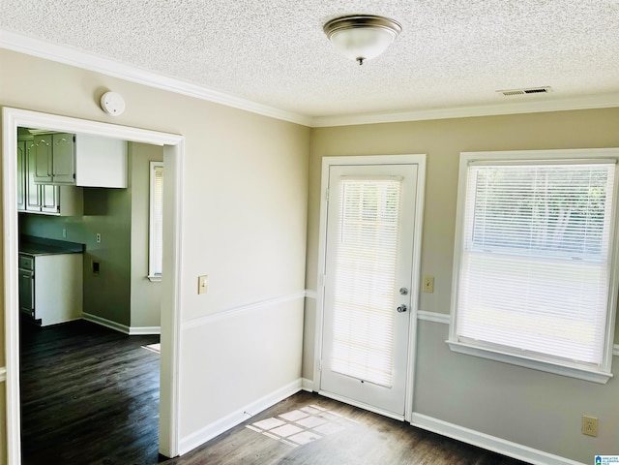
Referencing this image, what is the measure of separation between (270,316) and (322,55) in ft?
7.34

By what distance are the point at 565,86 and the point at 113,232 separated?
190 inches

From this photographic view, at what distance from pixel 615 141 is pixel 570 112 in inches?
12.6

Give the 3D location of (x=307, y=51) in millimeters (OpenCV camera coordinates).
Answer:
(-11, -853, 2133)

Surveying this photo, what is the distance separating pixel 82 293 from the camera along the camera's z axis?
587cm

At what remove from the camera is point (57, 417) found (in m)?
3.44

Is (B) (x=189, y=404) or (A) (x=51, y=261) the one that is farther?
(A) (x=51, y=261)

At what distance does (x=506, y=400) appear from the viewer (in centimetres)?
315

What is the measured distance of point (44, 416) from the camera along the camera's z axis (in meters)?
3.44

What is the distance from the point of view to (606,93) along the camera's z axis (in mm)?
2717

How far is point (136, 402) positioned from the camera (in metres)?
3.74

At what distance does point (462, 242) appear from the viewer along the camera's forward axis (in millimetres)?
3262

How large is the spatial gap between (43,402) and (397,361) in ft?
9.44

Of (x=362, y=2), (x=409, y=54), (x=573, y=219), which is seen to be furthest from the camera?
(x=573, y=219)

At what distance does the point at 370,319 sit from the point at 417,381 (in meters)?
0.59

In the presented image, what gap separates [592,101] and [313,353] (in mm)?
2860

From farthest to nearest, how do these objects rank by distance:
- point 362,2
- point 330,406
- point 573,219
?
point 330,406, point 573,219, point 362,2

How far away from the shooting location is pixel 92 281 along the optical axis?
574 cm

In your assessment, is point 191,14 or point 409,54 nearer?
point 191,14

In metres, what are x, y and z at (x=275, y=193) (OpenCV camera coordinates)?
(-0.28, -0.32, 3.68)

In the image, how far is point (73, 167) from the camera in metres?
4.75

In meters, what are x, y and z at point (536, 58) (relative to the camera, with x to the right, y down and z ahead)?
(1.07, -0.82, 2.12)

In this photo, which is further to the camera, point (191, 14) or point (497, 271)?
point (497, 271)
